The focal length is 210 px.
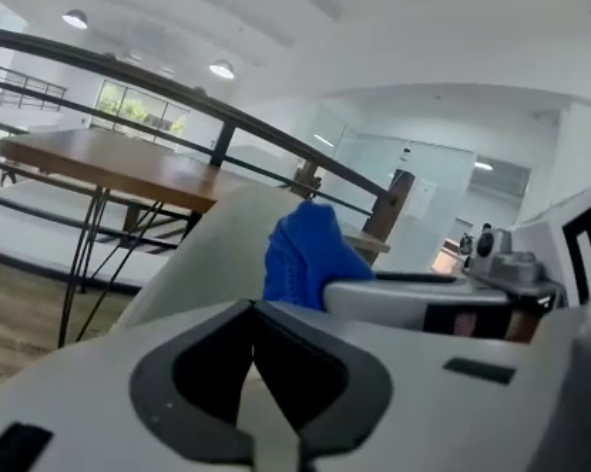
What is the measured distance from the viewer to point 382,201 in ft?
6.005

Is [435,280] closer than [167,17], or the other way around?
[435,280]

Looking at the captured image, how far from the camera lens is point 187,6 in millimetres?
2342

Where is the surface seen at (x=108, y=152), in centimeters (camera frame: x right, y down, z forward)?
(-36.3, -15.5, 30.1)

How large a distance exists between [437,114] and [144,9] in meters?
6.200

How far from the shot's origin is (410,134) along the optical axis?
3610 millimetres

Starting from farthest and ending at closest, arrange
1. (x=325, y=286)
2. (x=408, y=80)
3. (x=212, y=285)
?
1. (x=408, y=80)
2. (x=212, y=285)
3. (x=325, y=286)

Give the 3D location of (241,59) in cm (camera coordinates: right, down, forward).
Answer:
(-114.5, -429.7, 404.0)

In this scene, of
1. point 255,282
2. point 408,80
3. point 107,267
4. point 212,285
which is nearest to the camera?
point 212,285

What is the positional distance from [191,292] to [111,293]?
87.6cm

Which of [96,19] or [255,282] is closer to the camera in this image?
[255,282]

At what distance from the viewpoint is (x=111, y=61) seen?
18.09 inches

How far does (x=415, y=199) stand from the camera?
3601 millimetres

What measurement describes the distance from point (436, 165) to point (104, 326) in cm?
444.4

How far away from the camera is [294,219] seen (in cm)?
14.7

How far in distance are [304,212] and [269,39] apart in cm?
506.1

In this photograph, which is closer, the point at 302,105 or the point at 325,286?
the point at 325,286

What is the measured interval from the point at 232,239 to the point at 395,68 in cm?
276.5

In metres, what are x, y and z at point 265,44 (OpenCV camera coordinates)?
(-0.450, -4.029, 3.463)

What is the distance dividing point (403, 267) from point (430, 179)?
153.7cm

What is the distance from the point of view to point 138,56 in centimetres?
311.8

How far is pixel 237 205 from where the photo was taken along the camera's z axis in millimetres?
319

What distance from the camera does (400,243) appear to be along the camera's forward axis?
146.11 inches
